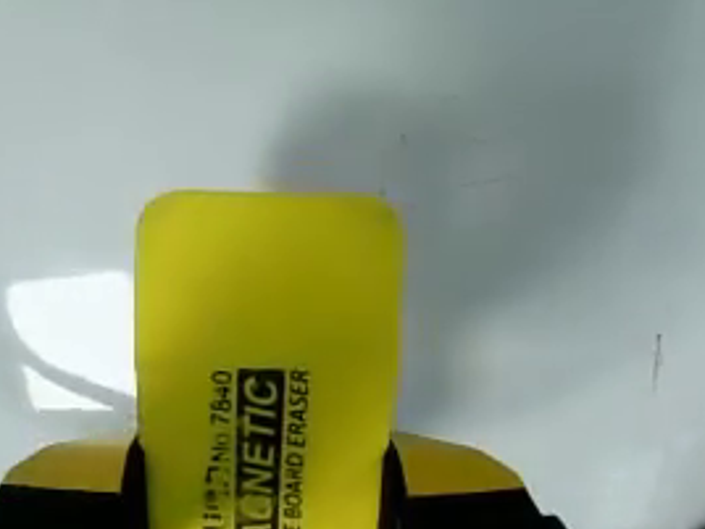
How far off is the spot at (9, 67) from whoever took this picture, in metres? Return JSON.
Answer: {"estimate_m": 0.146}
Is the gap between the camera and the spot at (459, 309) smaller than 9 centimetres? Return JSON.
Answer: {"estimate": false}
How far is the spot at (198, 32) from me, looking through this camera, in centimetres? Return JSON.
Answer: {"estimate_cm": 15.1}
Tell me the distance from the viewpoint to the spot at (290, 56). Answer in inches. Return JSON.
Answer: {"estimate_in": 6.1}
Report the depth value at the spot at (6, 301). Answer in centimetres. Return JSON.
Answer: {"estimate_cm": 16.0}
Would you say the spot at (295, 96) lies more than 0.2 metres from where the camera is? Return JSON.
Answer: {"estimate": false}
